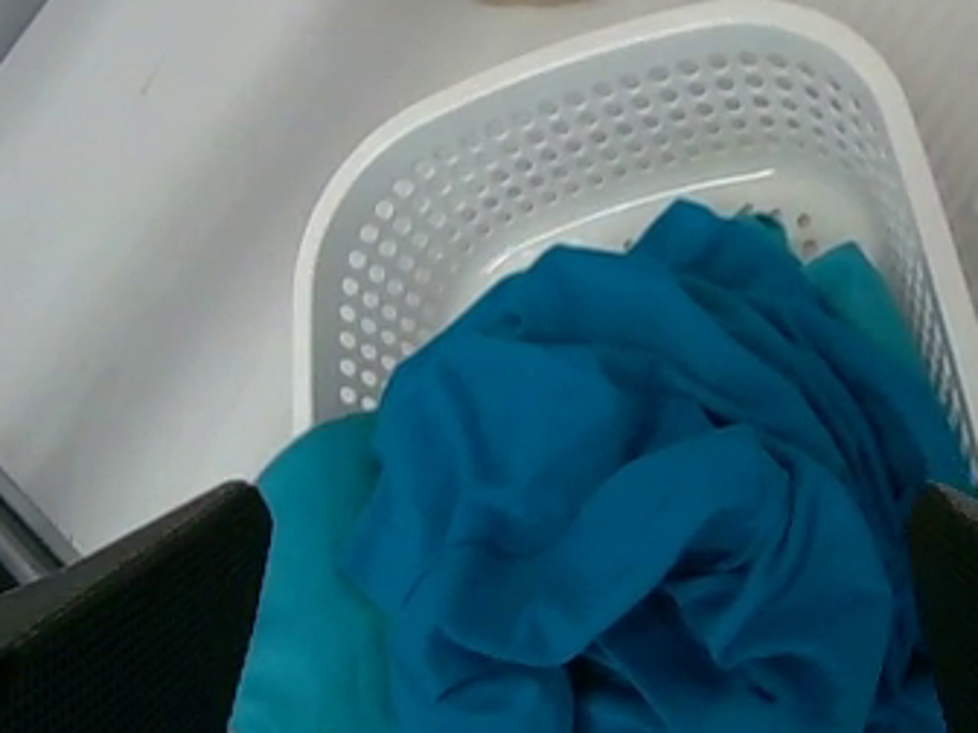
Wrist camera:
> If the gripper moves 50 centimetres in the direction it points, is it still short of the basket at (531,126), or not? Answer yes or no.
No
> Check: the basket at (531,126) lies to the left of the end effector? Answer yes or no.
Yes
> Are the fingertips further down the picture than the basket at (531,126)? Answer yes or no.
Yes
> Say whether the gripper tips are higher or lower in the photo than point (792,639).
Higher
